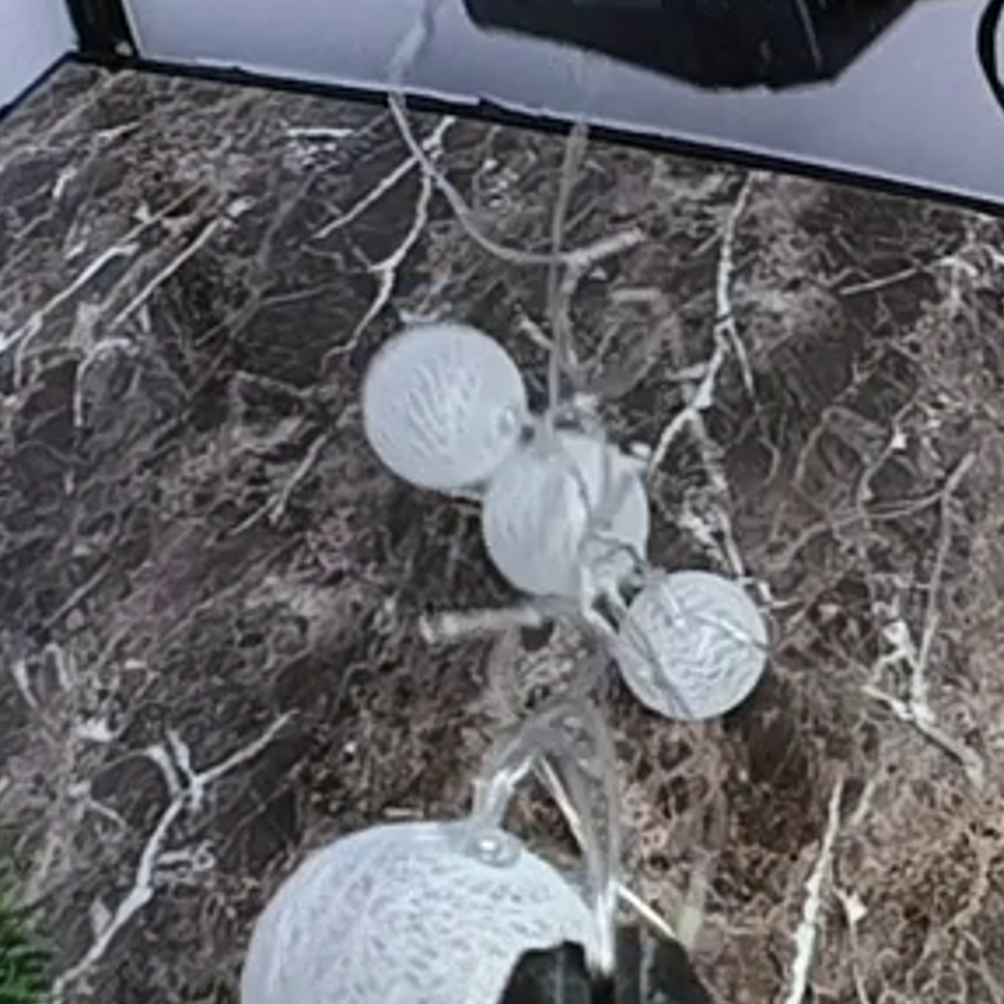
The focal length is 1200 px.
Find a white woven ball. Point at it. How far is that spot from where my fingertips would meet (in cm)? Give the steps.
Where the fingertips would meet: at (604, 990), depth ≈ 9.2 cm
White woven ball: at (694, 638), depth ≈ 41.2 cm
Forward = object depth - fingertip depth = 41.2 - 9.2 = 32.0 cm
Right of the fingertips ≈ 3.9 cm
Down from the fingertips ≈ 4.5 cm
Total distance = sqrt(forward^2 + right^2 + down^2) = sqrt(32.0^2 + 3.9^2 + 4.5^2) = 32.5 cm
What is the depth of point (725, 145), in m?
0.714
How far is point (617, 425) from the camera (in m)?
0.502
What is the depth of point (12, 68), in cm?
74.8
